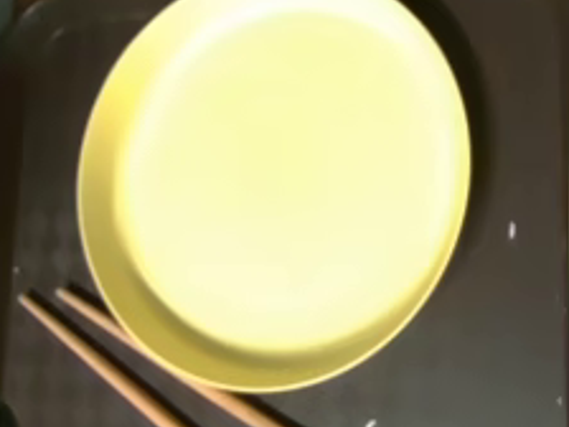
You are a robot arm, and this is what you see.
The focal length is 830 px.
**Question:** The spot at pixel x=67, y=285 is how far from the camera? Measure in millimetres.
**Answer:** approx. 423 millimeters

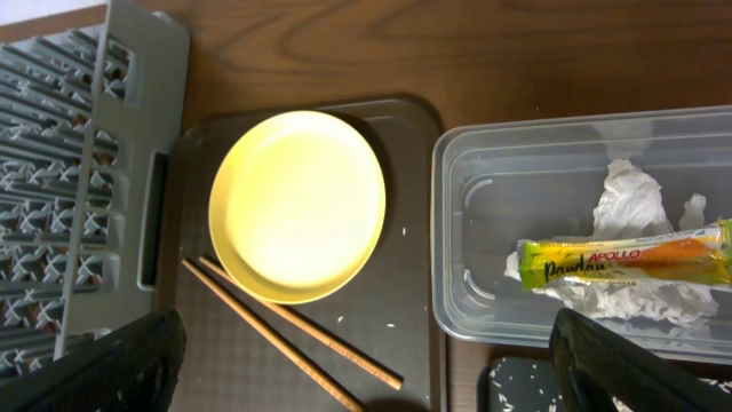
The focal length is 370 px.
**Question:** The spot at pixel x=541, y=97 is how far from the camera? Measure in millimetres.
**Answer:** approx. 326 millimeters

